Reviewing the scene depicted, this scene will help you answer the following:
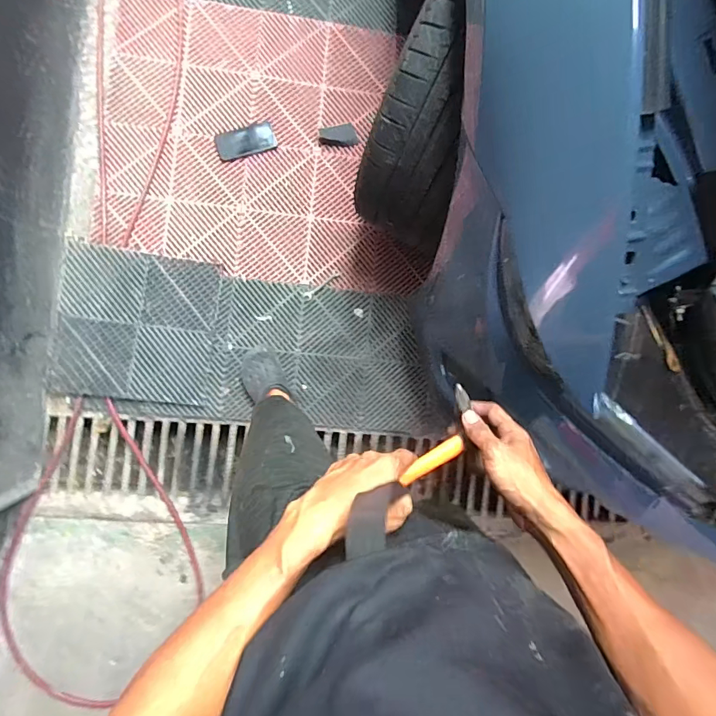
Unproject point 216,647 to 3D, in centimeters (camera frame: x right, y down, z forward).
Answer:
(-10.6, 21.5, 34.3)

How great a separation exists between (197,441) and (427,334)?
2.357 feet

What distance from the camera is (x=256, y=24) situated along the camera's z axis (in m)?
1.281

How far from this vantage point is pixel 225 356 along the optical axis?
1256 mm

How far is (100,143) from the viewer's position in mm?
1225

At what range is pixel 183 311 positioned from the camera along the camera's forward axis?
4.042 feet

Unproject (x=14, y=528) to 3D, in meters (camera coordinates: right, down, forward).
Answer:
(-0.922, 0.451, 1.206)

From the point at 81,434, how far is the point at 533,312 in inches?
48.07

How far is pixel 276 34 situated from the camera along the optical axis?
1.289 meters

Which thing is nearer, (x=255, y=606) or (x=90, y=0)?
(x=255, y=606)

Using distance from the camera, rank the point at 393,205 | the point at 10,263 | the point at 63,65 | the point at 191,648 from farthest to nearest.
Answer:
the point at 63,65 → the point at 10,263 → the point at 393,205 → the point at 191,648

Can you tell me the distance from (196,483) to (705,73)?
1.353m

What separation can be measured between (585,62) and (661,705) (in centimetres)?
62.5

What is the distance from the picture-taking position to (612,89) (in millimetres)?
483

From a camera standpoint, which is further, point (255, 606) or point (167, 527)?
point (167, 527)

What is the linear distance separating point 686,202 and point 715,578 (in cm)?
165.0

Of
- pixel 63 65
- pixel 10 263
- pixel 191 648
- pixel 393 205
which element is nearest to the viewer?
pixel 191 648

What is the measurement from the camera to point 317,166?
129.7 cm

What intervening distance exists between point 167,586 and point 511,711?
49.35 inches

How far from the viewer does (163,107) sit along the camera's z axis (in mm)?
1245

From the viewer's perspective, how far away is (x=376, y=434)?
4.327 feet

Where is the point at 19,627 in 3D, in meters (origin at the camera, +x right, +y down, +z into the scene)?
(-0.938, 0.739, 1.259)

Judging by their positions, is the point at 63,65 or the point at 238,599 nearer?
the point at 238,599
